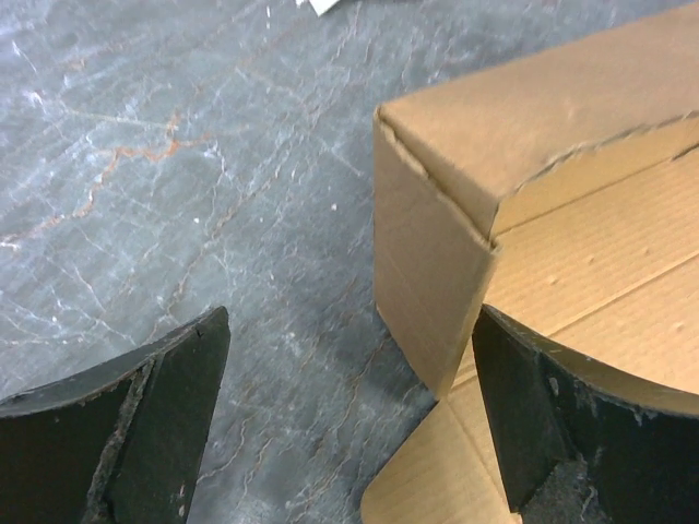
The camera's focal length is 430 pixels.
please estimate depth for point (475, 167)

8.7 cm.

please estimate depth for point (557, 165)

8.5 cm.

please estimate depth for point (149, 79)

23.1 cm.

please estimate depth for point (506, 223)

19.9 cm.

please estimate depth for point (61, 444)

6.4 cm.

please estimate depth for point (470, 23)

26.5 cm.

